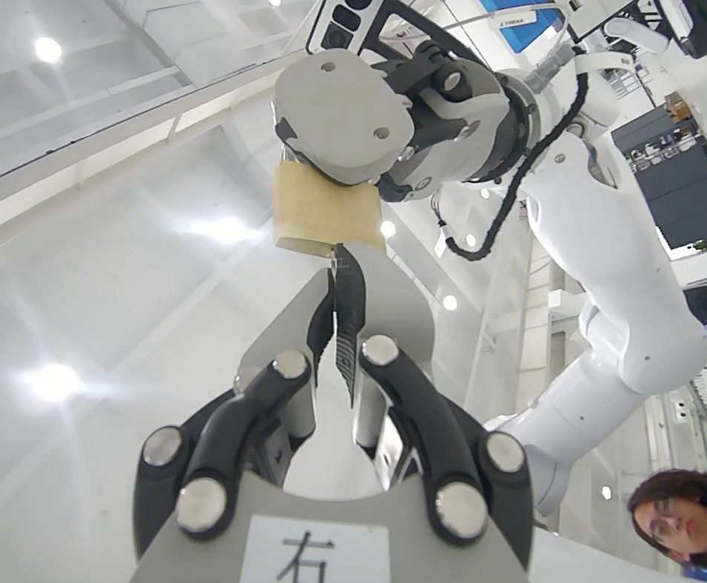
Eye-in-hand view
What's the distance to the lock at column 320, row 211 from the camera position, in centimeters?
13.9 centimeters
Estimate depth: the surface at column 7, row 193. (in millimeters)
1859 millimeters
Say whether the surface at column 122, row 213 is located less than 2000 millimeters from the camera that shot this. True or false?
false
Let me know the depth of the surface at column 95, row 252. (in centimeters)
246.9 centimeters
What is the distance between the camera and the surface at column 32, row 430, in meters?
1.936 meters
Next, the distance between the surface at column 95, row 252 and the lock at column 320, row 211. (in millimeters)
3047 millimeters
